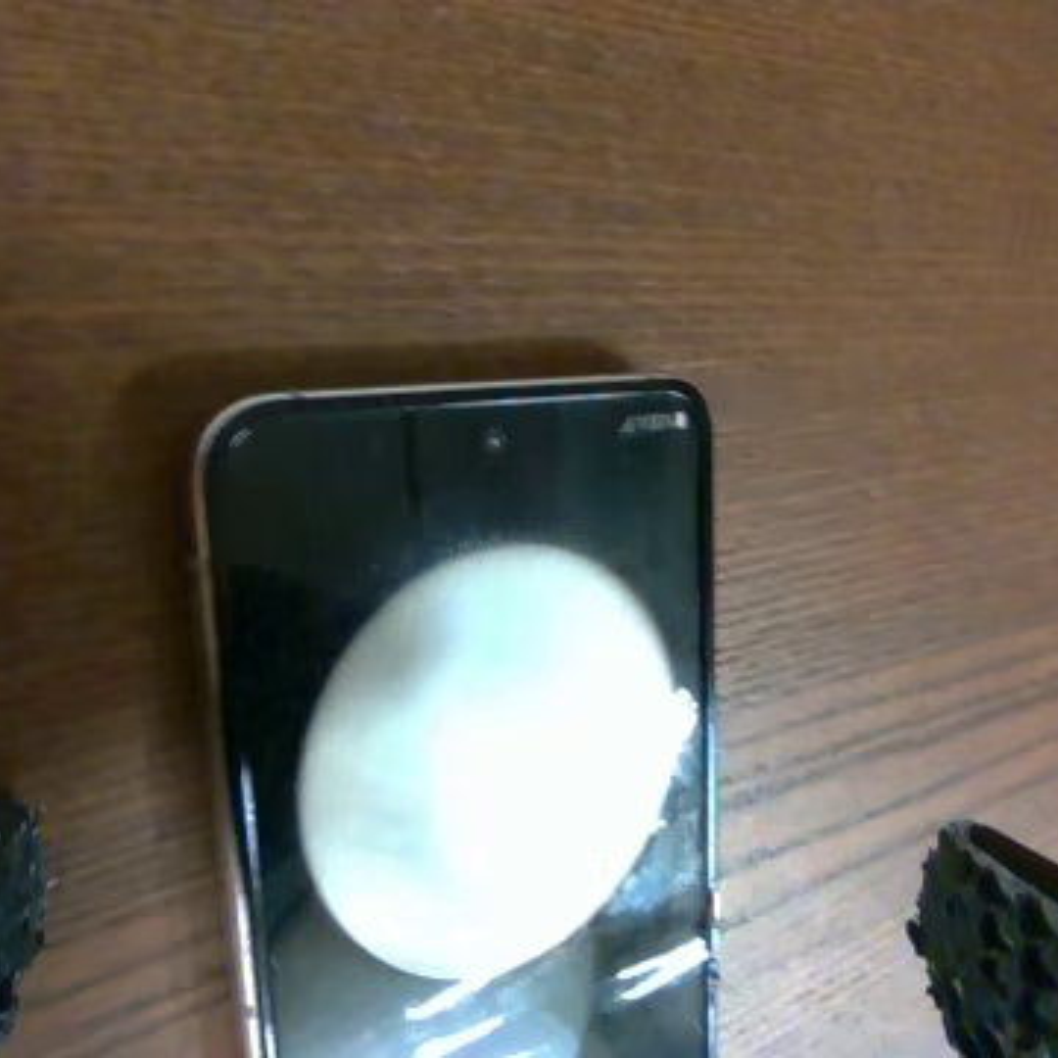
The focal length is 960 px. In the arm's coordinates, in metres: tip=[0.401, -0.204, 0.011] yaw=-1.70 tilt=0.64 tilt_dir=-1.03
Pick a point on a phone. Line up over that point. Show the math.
Phone: at (360, 483)
Where the gripper would land: (386, 792)
Error right in the picture: about -0.005 m
Error up in the picture: about 0.038 m
Picture right, in the arm's axes = (cos(yaw), sin(yaw)) = (cos(-1.70), sin(-1.70)) = (-0.129, -0.992)
Picture up, in the arm's axes = (-sin(yaw), cos(yaw)) = (0.992, -0.129)
Move = error right * picture right + error up * picture up = -0.005 * (-0.129, -0.992) + 0.038 * (0.992, -0.129) = (0.038, 0.000) m
New position = tip + move = (0.401, -0.204) + (0.038, 0.000) = (0.439, -0.204) m
Distance to move = sqrt(0.038^2 + 0.000^2) = 0.038 m
Lined up before moving (within 0.02 m)? 0.038 >= 0.02, so no
